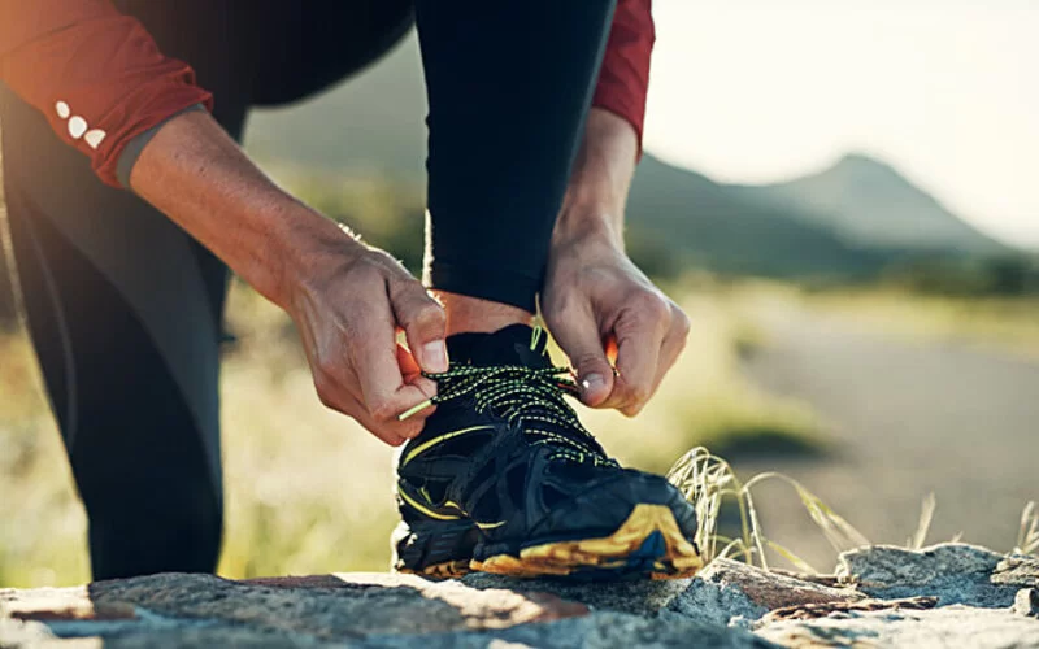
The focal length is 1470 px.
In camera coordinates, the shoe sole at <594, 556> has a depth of 0.920 metres.
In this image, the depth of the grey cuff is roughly 1.015 metres.
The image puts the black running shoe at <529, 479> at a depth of 0.968 metres.
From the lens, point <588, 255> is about 1.165 metres away.
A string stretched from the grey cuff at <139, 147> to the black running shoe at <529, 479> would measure 0.352 metres.
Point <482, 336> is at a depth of 1.094 metres.
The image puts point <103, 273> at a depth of 1.251 metres.
